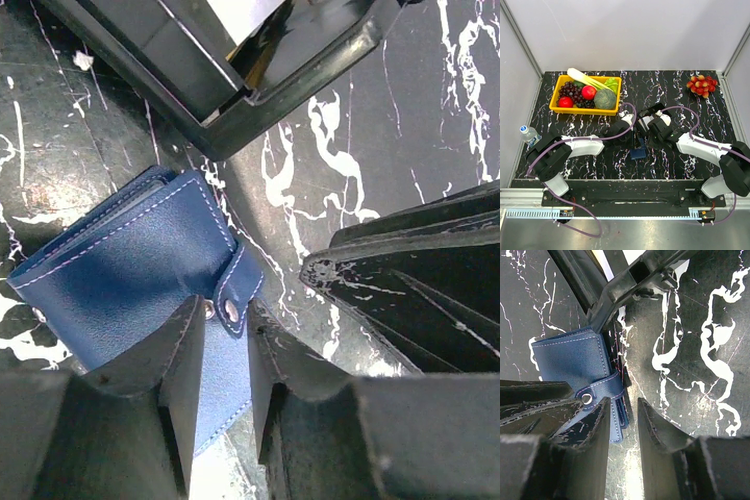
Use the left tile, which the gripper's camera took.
(1) Can you confirm the jaws are lined up with the black tray at (311, 84) to within 3.3 cm?
Solution: no
(2) For the next grasp on the holder at (129, 275), shift left or shift right? Tell me briefly.
Solution: The holder at (129, 275)? left.
(3) remaining end effector advance to the black tray at (311, 84)? Tell me briefly.
Solution: Something like 3.8 cm.
